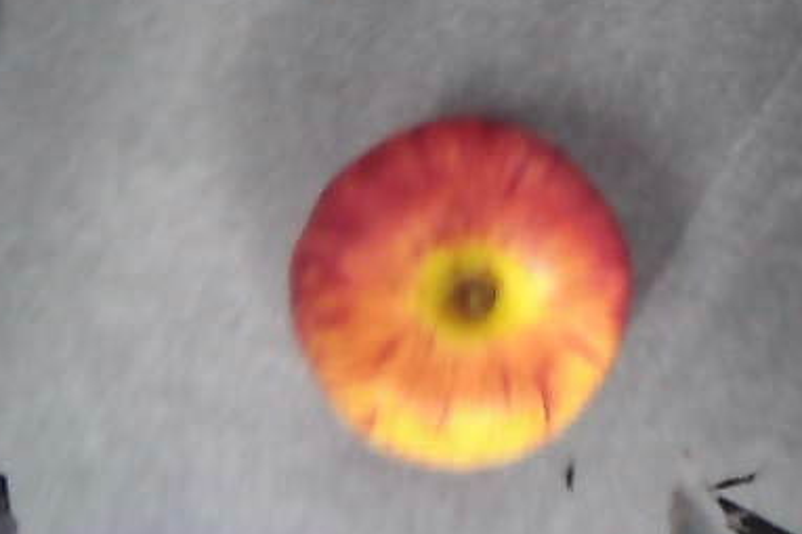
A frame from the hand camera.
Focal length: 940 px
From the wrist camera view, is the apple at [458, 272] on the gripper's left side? No
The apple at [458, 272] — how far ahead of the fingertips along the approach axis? 57 mm
